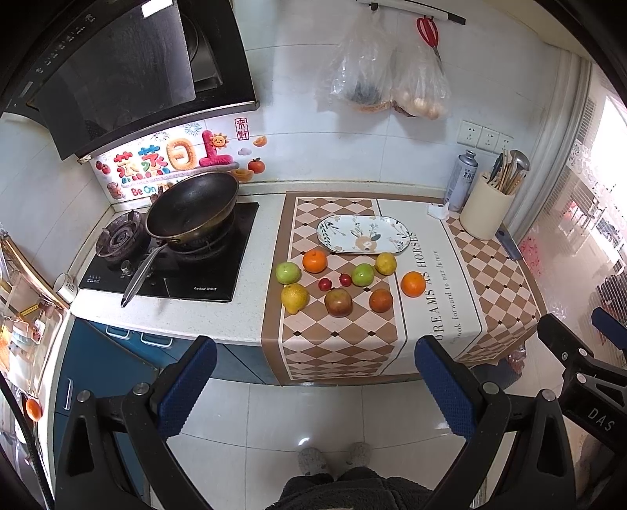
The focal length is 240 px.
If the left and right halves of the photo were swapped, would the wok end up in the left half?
no
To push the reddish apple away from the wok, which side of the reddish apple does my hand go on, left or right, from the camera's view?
left
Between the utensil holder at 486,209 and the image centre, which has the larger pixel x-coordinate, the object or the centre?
the object
